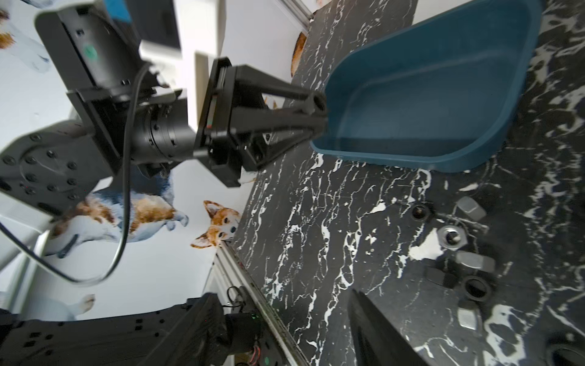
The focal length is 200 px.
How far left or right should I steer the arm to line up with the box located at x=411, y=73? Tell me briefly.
Probably 7.5in to the right.
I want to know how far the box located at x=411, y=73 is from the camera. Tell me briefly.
Close to 12.2in.
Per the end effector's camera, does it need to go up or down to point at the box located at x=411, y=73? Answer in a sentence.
Go up to aim at the box located at x=411, y=73.
